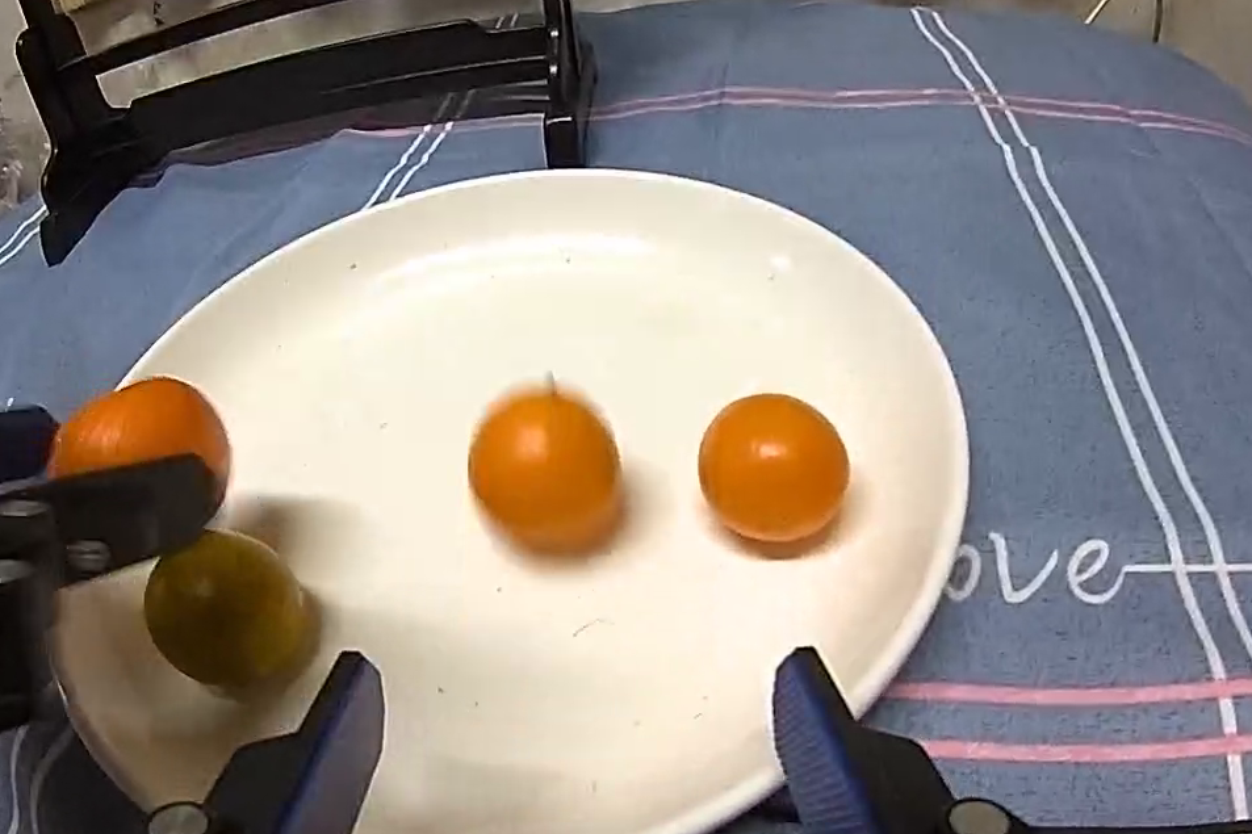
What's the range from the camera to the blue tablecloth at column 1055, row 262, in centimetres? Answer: That's 25.3cm.
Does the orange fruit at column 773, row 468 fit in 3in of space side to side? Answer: yes
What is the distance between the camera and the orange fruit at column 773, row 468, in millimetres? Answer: Estimated at 176mm.
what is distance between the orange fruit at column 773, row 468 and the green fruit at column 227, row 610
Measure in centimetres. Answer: It's about 12.6cm.
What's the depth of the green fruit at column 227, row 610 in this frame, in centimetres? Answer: 16.5cm, roughly.
